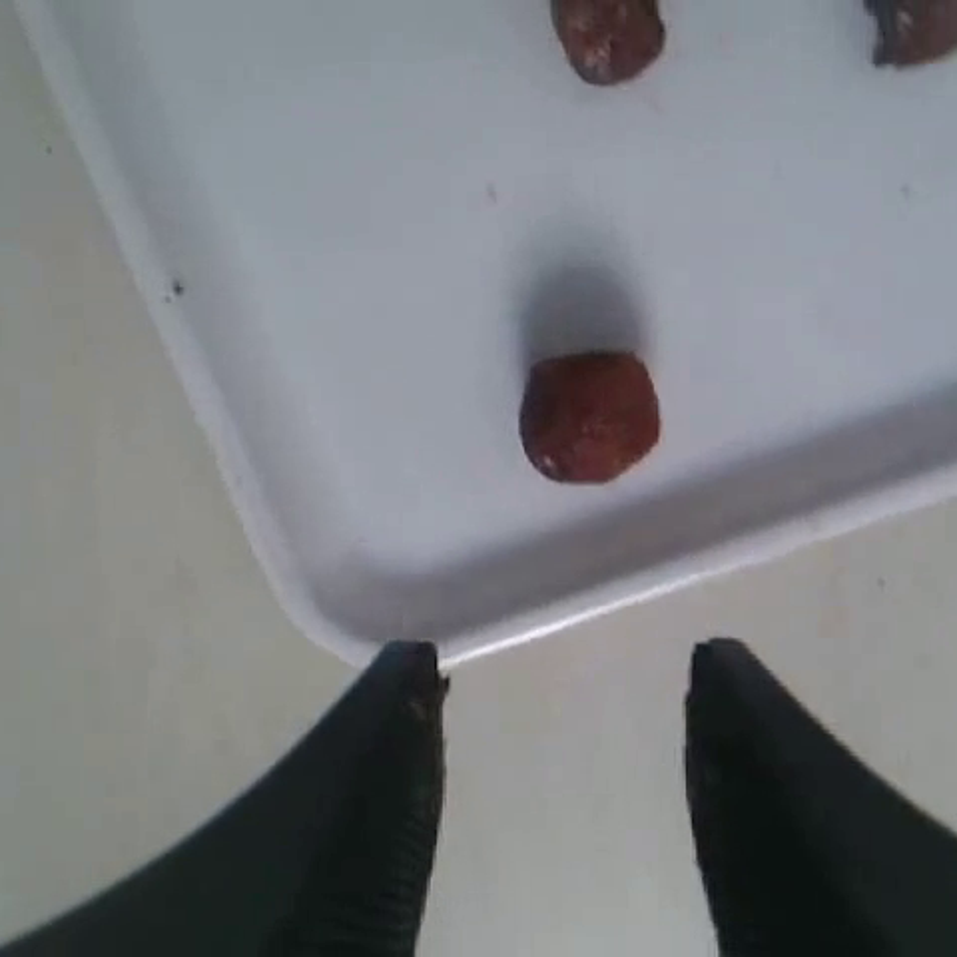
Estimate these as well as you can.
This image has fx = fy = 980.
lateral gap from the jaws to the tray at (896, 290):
7.0 cm to the right.
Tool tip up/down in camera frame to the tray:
Up.
